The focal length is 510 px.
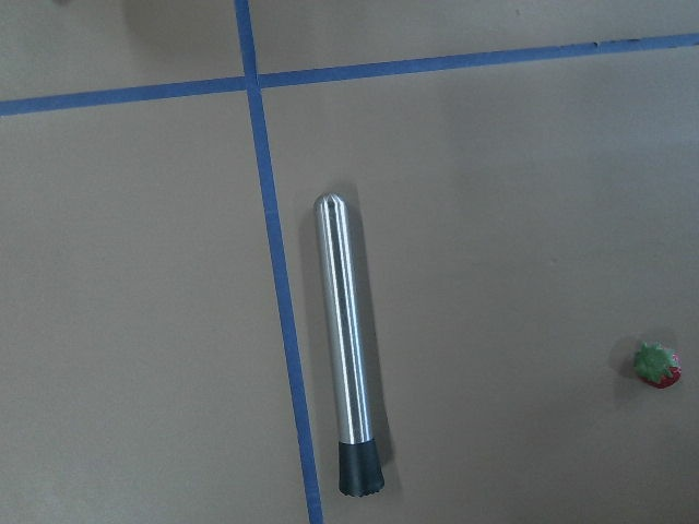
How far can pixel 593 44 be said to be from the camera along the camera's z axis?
1.287 feet

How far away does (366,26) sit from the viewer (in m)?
0.37

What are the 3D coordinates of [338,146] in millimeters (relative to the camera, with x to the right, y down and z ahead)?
(-9, -86, 369)

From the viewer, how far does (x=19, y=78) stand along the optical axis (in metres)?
0.34

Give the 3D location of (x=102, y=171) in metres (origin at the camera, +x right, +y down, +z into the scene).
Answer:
(-0.171, -0.064, 0.350)

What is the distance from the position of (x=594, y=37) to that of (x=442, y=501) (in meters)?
0.37

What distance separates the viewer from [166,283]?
14.01 inches

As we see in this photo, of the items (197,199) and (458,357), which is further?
(458,357)

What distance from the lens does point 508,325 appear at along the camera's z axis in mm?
385

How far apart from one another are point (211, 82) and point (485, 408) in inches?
12.27

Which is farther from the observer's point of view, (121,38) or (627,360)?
(627,360)

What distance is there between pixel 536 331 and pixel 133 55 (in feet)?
1.16

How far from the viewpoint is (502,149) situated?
0.38 meters

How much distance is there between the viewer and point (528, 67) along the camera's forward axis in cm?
38.6

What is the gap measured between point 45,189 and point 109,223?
4.8cm

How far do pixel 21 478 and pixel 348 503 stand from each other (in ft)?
0.75

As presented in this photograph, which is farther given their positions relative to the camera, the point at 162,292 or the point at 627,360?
the point at 627,360

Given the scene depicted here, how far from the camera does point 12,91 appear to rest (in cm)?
34.3

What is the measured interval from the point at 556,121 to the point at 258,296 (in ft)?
0.86

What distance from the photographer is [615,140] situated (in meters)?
0.40

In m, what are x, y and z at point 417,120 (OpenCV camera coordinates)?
(0.050, -0.107, 0.376)
